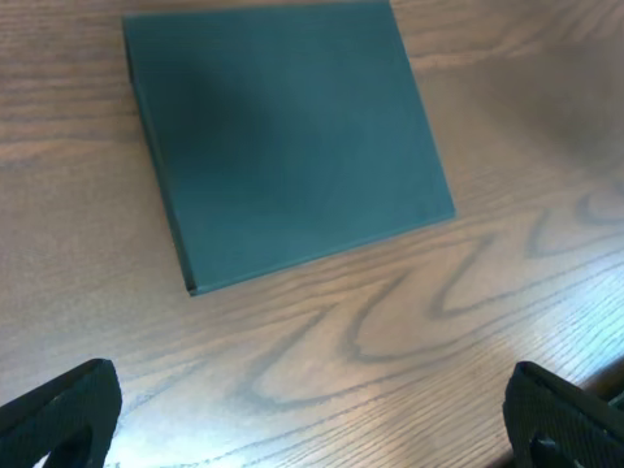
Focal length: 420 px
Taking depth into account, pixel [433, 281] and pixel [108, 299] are 28.3cm apart.
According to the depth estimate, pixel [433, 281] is 40.5cm from the camera.
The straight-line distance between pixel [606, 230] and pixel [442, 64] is 27.7cm.
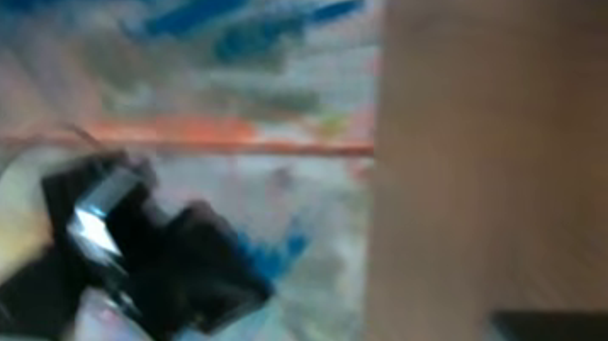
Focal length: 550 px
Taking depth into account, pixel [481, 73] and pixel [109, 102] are 92.3cm apart.
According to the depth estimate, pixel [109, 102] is 122.4cm from the camera.
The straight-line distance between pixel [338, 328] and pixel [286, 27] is 71.1cm.
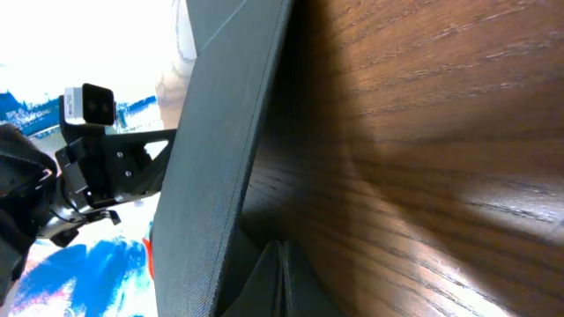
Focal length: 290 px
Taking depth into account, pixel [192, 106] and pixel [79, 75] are 103.1cm apart.
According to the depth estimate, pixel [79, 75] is 99.5cm from the camera.
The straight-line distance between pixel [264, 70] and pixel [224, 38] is 9.3cm.
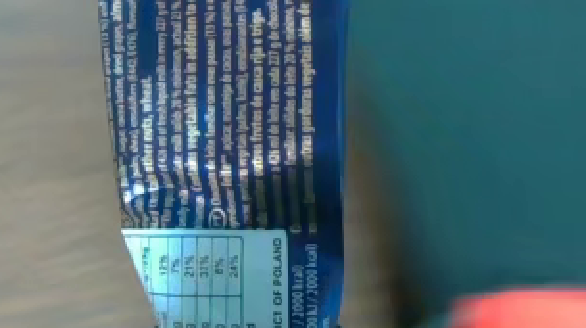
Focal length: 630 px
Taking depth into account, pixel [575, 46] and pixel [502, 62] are 3.9cm apart.
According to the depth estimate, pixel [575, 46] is 31.9cm from the camera.
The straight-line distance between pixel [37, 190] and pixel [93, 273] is 4.5cm.
